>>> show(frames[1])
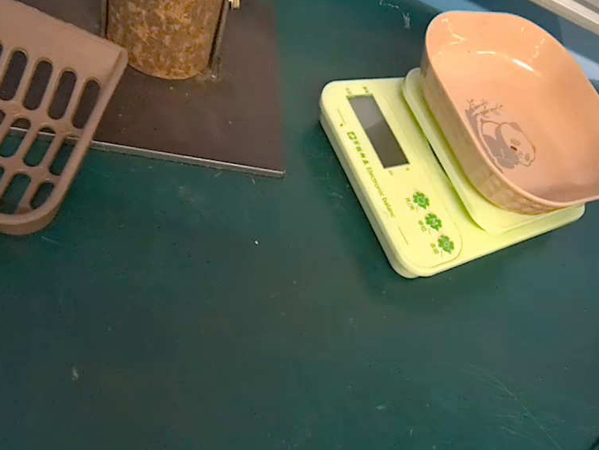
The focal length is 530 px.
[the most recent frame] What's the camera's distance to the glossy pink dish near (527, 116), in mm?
It's 341 mm away.
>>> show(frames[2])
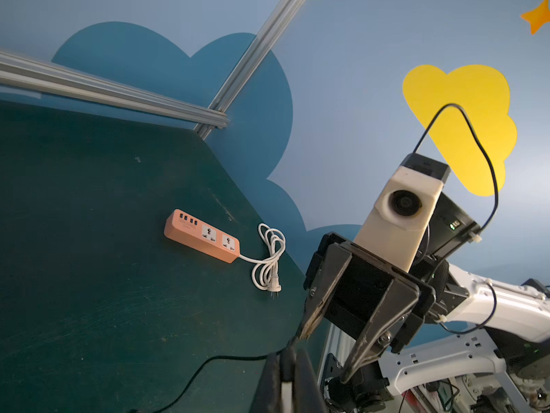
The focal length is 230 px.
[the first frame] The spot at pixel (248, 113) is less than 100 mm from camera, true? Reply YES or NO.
NO
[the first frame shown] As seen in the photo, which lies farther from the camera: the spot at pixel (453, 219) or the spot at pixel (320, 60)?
The spot at pixel (320, 60) sits farther back.
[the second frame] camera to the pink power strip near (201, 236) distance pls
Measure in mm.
Around 452 mm.
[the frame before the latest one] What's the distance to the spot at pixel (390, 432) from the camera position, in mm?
Somewhere near 256 mm.
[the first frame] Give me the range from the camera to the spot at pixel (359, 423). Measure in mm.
It's roughly 254 mm from the lens.
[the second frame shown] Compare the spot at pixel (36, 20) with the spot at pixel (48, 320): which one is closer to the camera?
Pretty sure it's the spot at pixel (48, 320).
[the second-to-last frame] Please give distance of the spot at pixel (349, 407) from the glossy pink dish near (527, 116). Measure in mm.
Approximately 217 mm.
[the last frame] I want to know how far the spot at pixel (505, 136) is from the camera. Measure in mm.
About 494 mm from the camera.
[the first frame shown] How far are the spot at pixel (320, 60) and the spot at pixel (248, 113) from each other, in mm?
Somewhere around 76 mm.
